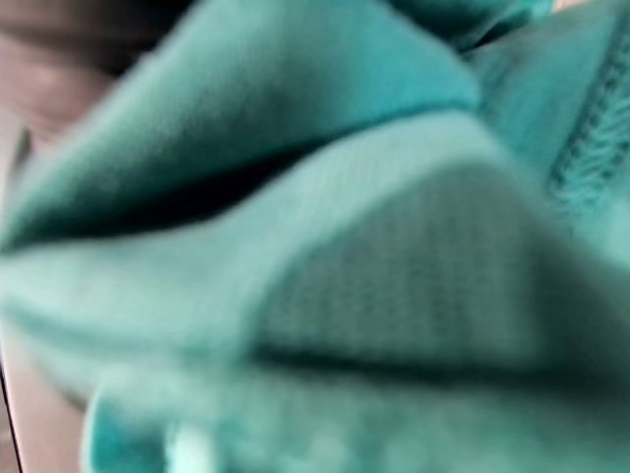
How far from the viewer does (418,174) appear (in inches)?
1.86

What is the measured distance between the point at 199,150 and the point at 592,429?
6.2 cm

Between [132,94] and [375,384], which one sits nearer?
[375,384]

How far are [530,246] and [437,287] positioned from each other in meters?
0.017

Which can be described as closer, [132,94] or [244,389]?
[244,389]

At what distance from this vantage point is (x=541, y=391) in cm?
3.9

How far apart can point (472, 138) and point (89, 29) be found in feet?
0.248

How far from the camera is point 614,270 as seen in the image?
0.169ft

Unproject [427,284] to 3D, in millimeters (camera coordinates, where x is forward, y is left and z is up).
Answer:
(43, -18, -5)

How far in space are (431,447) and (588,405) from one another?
0.066 feet

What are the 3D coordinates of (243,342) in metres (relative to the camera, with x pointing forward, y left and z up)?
(0.041, 0.007, -0.012)

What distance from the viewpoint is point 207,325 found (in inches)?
1.63

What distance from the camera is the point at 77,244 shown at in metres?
0.048

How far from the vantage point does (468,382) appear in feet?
0.130

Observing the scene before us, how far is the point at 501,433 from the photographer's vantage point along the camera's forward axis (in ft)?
0.120

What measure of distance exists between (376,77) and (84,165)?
52 millimetres

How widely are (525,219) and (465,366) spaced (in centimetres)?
2.5

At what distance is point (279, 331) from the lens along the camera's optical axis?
0.132 feet

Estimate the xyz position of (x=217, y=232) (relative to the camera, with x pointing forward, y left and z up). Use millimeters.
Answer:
(47, 13, 3)

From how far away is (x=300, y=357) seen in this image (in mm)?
41
